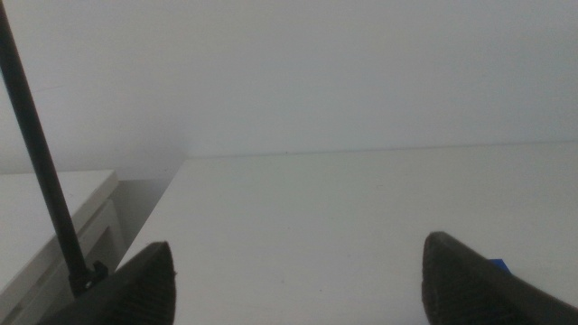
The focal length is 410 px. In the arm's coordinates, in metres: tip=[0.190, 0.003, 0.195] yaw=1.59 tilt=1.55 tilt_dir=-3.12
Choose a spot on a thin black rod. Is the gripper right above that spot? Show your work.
Thin black rod: pixel (13, 70)
Where the gripper would land: below the image
Gap right in the image ≈ -0.259 m
Gap up in the image ≈ 0.293 m
Image right, in the arm's axes = (cos(yaw), sin(yaw)) = (cos(1.59), sin(1.59)) = (-0.019, 1.000)
Image up, in the arm's axes = (-sin(yaw), cos(yaw)) = (-1.000, -0.019)
Move = gap right * image right + gap up * image up = -0.259 * (-0.019, 1.000) + 0.293 * (-1.000, -0.019) = (-0.288, -0.265) m
Goal = tip + move = (0.190, 0.003) + (-0.288, -0.265) = (-0.098, -0.262) m
Distance to move = sqrt((-0.288)^2 + (-0.265)^2) = 0.391 m
Lined up (within 0.02 m)? 0.391 >= 0.02, so no
